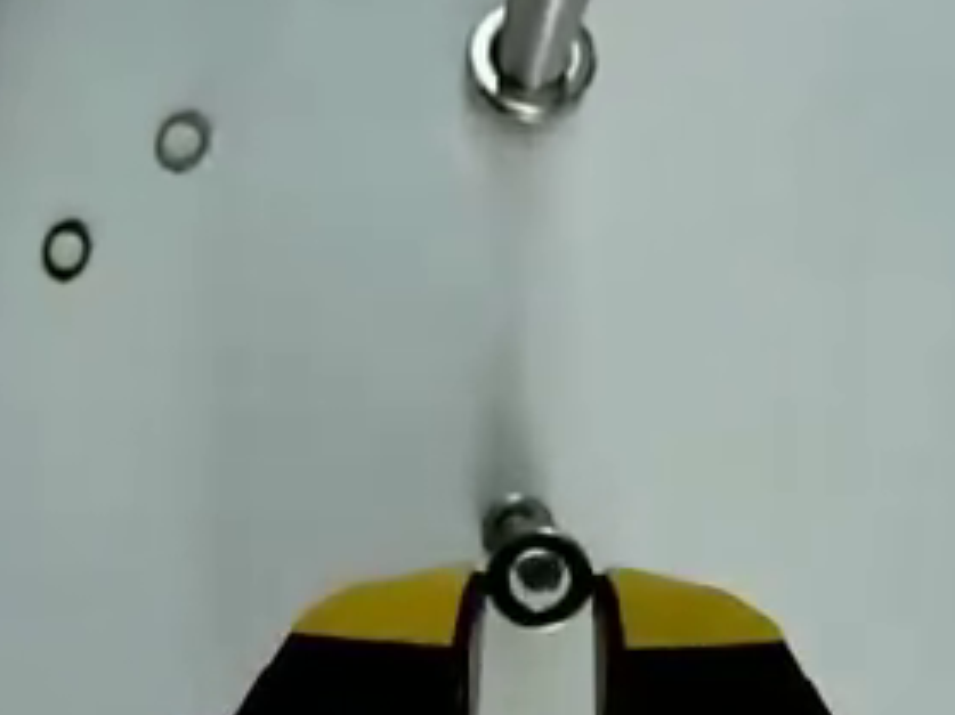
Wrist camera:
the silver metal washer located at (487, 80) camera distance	19.4 centimeters
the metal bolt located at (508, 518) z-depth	17.8 centimeters
